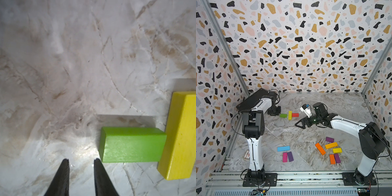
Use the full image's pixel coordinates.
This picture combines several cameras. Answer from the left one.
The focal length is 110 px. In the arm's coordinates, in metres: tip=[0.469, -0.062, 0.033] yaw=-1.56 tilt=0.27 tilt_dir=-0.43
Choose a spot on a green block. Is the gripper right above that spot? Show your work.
Green block: pixel (132, 144)
Where the gripper would land: (79, 149)
Error right in the image ≈ 0.048 m
Error up in the image ≈ 0.011 m
Image right, in the arm's axes = (cos(yaw), sin(yaw)) = (cos(-1.56), sin(-1.56)) = (0.011, -1.000)
Image up, in the arm's axes = (-sin(yaw), cos(yaw)) = (1.000, 0.011)
Move = error right × image right + error up × image up = 0.048 × (0.011, -1.000) + 0.011 × (1.000, 0.011) = (0.012, -0.048) m
Target = tip + move = (0.469, -0.062) + (0.012, -0.048) = (0.481, -0.110) m
Distance to move = √(0.012² + (-0.048)²) = 0.049 m
Lined up (within 0.02 m)? 0.049 ≥ 0.02, so no
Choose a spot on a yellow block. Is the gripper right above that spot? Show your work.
Yellow block: pixel (185, 122)
Where the gripper would land: (79, 149)
Error right in the image ≈ 0.097 m
Error up in the image ≈ 0.030 m
Image right, in the arm's axes = (cos(yaw), sin(yaw)) = (cos(-1.56), sin(-1.56)) = (0.011, -1.000)
Image up, in the arm's axes = (-sin(yaw), cos(yaw)) = (1.000, 0.011)
Move = error right × image right + error up × image up = 0.097 × (0.011, -1.000) + 0.030 × (1.000, 0.011) = (0.031, -0.097) m
Target = tip + move = (0.469, -0.062) + (0.031, -0.097) = (0.500, -0.159) m
Distance to move = √(0.031² + (-0.097)²) = 0.102 m
Lined up (within 0.02 m)? 0.102 ≥ 0.02, so no
